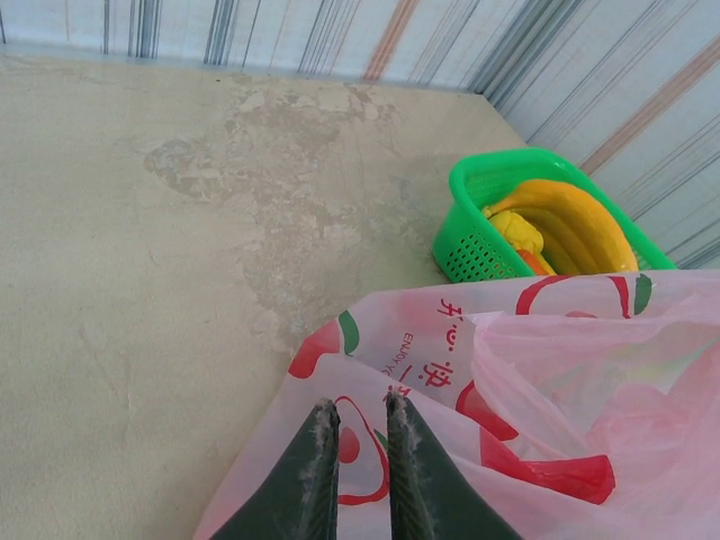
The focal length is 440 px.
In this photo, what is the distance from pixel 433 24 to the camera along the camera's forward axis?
2.242 ft

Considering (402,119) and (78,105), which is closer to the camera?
(78,105)

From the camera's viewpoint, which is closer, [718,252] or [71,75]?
[71,75]

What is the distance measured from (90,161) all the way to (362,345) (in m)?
0.274

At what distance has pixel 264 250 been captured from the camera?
15.17 inches

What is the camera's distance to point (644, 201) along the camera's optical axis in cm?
72.1

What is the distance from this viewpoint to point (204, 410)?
0.285 m

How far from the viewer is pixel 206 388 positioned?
0.964 feet

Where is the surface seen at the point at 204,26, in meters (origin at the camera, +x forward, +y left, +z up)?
(0.504, 0.175, 0.279)

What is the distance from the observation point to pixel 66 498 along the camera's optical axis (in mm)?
229

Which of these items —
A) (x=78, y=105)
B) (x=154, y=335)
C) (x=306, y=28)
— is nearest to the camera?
(x=154, y=335)

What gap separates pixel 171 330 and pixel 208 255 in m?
0.074

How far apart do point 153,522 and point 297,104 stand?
1.515 ft

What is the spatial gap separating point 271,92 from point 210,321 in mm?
330

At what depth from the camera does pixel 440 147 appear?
641mm

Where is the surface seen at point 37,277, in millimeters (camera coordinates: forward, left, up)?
(288, 211, -7)

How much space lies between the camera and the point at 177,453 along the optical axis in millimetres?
263
